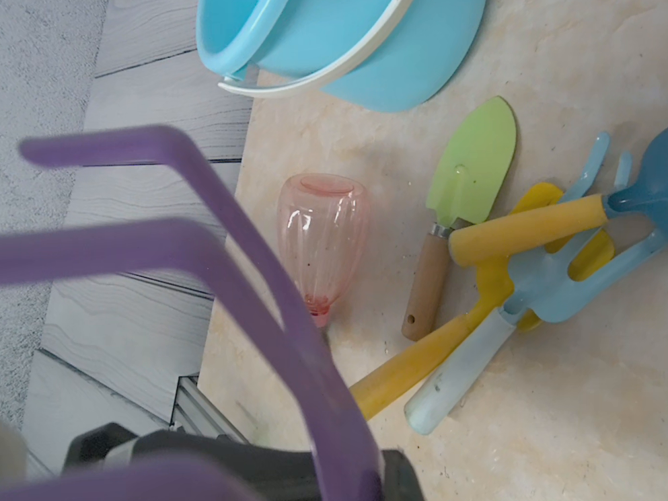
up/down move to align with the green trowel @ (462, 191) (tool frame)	down: 5 centimetres
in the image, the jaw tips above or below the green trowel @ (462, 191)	below
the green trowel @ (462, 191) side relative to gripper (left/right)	right
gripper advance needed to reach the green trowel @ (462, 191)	25 centimetres
